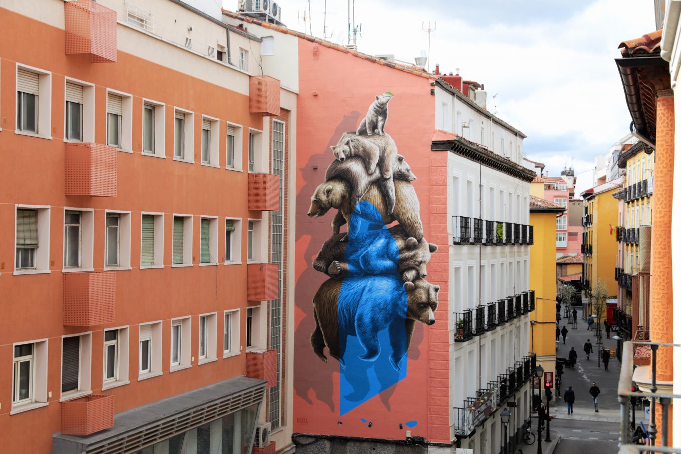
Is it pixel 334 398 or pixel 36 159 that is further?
pixel 334 398

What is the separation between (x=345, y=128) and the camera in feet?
104

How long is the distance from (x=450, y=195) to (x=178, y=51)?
11723 mm

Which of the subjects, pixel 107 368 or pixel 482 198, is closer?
pixel 107 368

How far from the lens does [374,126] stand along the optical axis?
3134 cm

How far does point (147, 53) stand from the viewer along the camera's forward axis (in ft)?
74.4

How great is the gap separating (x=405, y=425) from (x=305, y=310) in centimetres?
527

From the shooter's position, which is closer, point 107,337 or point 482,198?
point 107,337

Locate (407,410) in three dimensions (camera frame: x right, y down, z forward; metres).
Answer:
(2.31, 6.31, 31.22)

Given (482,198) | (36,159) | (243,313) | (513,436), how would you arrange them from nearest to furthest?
(36,159), (243,313), (482,198), (513,436)

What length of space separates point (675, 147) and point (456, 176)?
21437 millimetres

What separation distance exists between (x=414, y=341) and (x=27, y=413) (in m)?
15.6

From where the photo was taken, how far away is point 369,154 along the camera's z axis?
31328 millimetres

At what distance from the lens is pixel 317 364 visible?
32.0 metres

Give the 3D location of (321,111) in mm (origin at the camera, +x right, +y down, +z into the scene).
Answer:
(-660, -4048, 31938)

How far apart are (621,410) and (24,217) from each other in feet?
47.7

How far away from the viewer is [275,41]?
106 ft

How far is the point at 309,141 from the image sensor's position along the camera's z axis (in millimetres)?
32031

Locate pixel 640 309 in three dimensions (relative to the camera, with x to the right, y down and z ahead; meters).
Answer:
(5.87, 1.61, 17.77)

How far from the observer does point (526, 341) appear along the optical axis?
47500mm

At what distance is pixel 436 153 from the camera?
102 ft

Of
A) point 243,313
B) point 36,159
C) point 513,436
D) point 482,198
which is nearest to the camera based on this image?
point 36,159

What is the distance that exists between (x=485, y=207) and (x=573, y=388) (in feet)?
80.9
